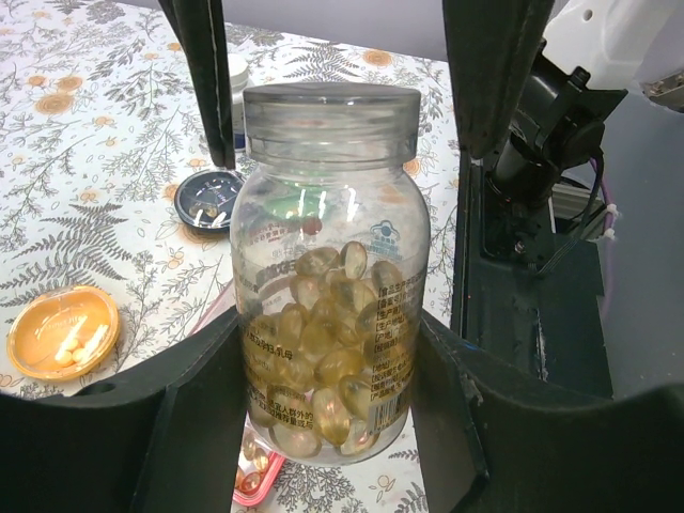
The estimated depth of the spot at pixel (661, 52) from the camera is 22.2 inches.
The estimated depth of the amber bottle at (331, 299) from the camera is 3.7 inches.
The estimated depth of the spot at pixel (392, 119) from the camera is 3.3 inches.
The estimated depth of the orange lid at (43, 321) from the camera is 12.3 inches.
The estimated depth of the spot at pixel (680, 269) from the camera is 16.0 inches.
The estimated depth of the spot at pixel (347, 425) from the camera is 4.1 inches.
